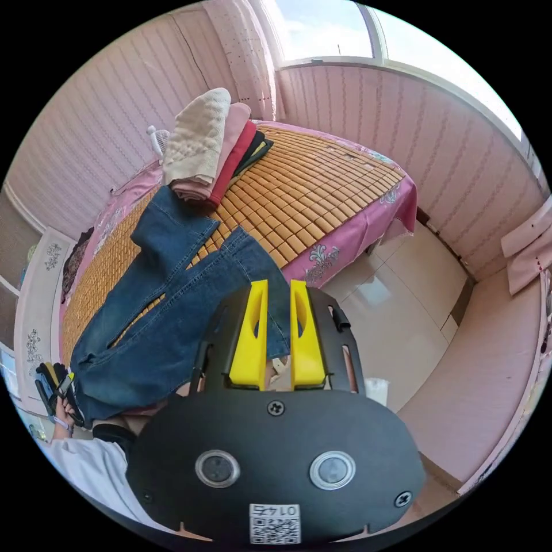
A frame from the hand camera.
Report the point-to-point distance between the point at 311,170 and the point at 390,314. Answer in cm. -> 72.4 centimetres.
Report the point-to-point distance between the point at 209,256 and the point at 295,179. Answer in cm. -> 30.0 centimetres.
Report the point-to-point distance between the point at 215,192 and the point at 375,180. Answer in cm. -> 41.9 centimetres.
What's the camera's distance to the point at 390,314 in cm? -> 68.0 centimetres.
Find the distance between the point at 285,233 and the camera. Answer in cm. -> 31.3 centimetres.
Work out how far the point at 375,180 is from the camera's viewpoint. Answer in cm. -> 33.4 centimetres.
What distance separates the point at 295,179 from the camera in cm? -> 38.2 centimetres.
